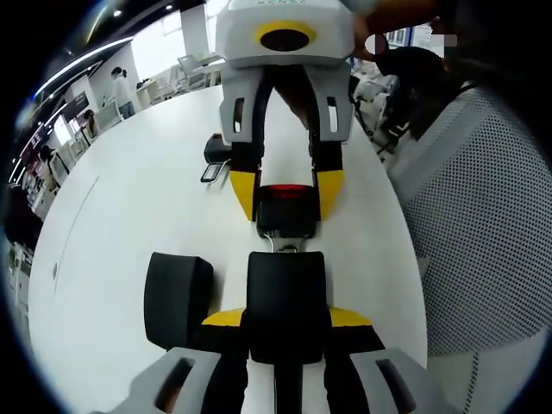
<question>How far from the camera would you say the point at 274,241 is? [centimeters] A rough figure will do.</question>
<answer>about 15cm</answer>
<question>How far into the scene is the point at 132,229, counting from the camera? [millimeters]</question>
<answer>about 171mm</answer>
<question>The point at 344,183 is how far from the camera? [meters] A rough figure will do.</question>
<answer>about 0.20m</answer>
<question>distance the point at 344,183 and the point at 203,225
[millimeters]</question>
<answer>about 160mm</answer>
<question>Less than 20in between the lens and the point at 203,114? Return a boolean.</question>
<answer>true</answer>
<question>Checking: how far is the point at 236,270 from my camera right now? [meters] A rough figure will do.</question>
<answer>about 0.15m</answer>
